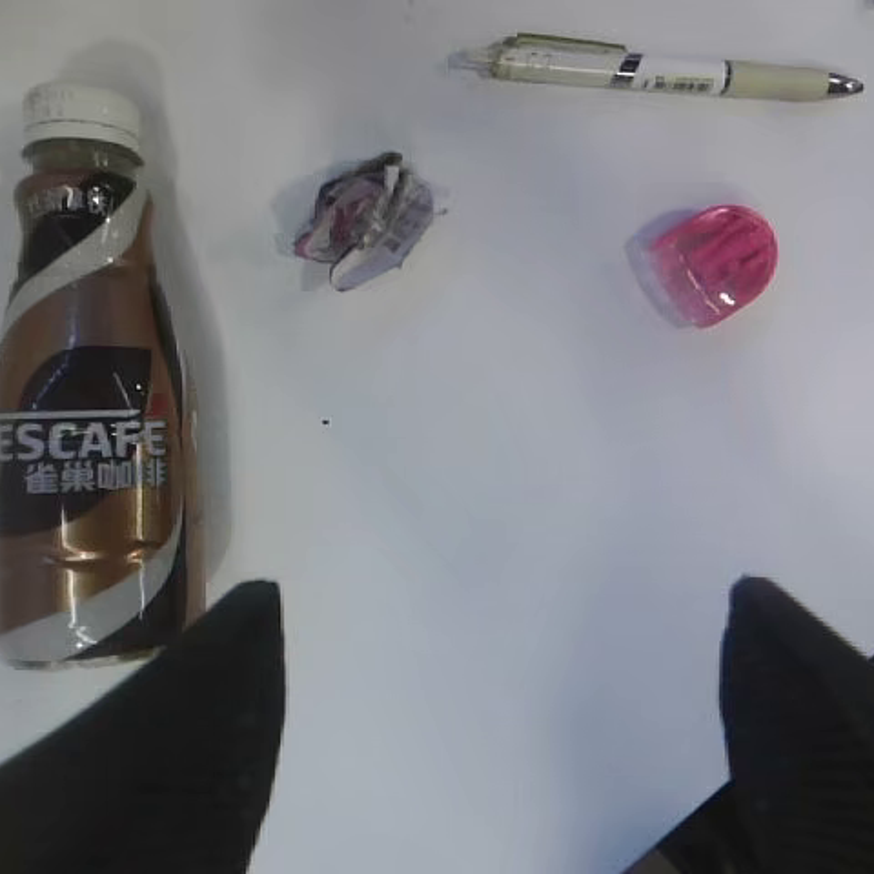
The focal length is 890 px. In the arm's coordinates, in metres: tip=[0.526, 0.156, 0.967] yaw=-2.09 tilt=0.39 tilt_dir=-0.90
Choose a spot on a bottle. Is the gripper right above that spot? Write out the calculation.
Bottle: pixel (93, 519)
Where the gripper would land: (415, 492)
Error right in the image ≈ -0.090 m
Error up in the image ≈ 0.000 m
Image right, in the arm's axes = (cos(yaw), sin(yaw)) = (cos(-2.09), sin(-2.09)) = (-0.496, -0.868)
Image up, in the arm's axes = (-sin(yaw), cos(yaw)) = (0.868, -0.496)
Move = error right * image right + error up * image up = -0.090 * (-0.496, -0.868) + 0.000 * (0.868, -0.496) = (0.045, 0.078) m
Target = tip + move = (0.526, 0.156) + (0.045, 0.078) = (0.571, 0.234) m
Distance to move = sqrt(0.045^2 + 0.078^2) = 0.090 m
Lined up (within 0.02 m)? 0.090 >= 0.02, so no
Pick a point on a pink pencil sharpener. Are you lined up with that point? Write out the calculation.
Pink pencil sharpener: pixel (709, 264)
Where the gripper would land: (415, 492)
Error right in the image ≈ 0.102 m
Error up in the image ≈ 0.081 m
Image right, in the arm's axes = (cos(yaw), sin(yaw)) = (cos(-2.09), sin(-2.09)) = (-0.496, -0.868)
Image up, in the arm's axes = (-sin(yaw), cos(yaw)) = (0.868, -0.496)
Move = error right * image right + error up * image up = 0.102 * (-0.496, -0.868) + 0.081 * (0.868, -0.496) = (0.020, -0.129) m
Target = tip + move = (0.526, 0.156) + (0.020, -0.129) = (0.546, 0.027) m
Distance to move = sqrt(0.020^2 + (-0.129)^2) = 0.131 m
Lined up (within 0.02 m)? 0.131 >= 0.02, so no
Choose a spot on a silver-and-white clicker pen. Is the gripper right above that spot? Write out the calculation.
Silver-and-white clicker pen: pixel (527, 55)
Where the gripper would land: (415, 492)
Error right in the image ≈ 0.037 m
Error up in the image ≈ 0.153 m
Image right, in the arm's axes = (cos(yaw), sin(yaw)) = (cos(-2.09), sin(-2.09)) = (-0.496, -0.868)
Image up, in the arm's axes = (-sin(yaw), cos(yaw)) = (0.868, -0.496)
Move = error right * image right + error up * image up = 0.037 * (-0.496, -0.868) + 0.153 * (0.868, -0.496) = (0.114, -0.108) m
Target = tip + move = (0.526, 0.156) + (0.114, -0.108) = (0.640, 0.048) m
Distance to move = sqrt(0.114^2 + (-0.108)^2) = 0.157 m
Lined up (within 0.02 m)? 0.157 >= 0.02, so no
